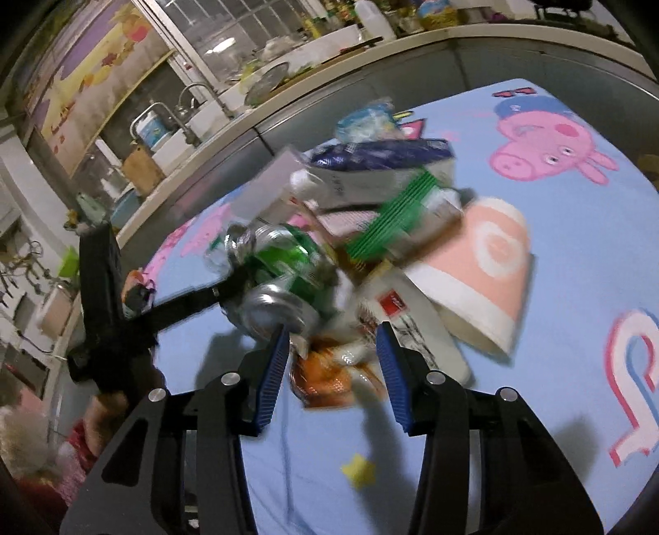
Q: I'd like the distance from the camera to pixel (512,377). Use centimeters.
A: It's about 11.5 centimeters away.
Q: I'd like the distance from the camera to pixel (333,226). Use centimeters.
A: It's about 20.0 centimeters away.
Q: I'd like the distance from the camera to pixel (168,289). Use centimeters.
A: It's about 44.8 centimeters away.
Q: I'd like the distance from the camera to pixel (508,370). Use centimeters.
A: It's about 11.9 centimeters away.
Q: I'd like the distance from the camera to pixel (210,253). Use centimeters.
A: It's about 32.6 centimeters away.
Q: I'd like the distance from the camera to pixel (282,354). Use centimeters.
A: It's about 10.5 centimeters away.
